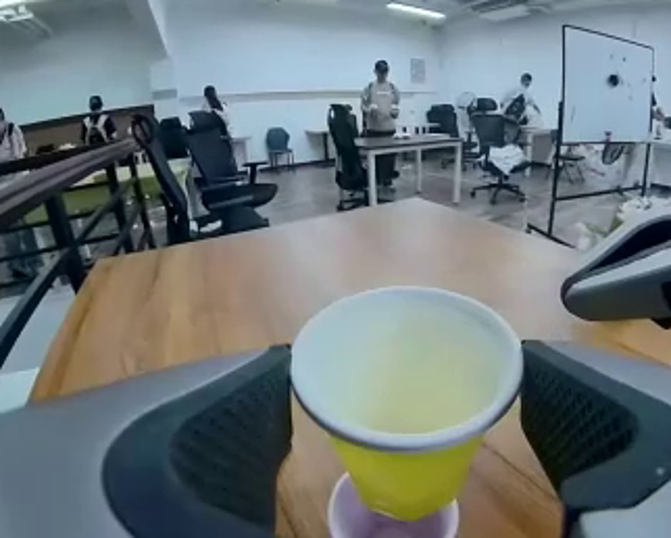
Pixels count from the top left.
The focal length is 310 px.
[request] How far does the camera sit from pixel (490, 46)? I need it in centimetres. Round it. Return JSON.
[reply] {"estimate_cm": 453}
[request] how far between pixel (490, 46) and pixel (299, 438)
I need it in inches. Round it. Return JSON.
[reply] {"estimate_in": 265}
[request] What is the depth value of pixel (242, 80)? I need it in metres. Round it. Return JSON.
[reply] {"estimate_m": 4.71}
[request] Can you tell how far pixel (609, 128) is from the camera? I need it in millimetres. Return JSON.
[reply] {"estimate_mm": 1790}
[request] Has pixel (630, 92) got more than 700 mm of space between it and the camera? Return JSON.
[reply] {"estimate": true}
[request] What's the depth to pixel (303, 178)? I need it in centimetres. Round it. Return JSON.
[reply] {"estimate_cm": 509}
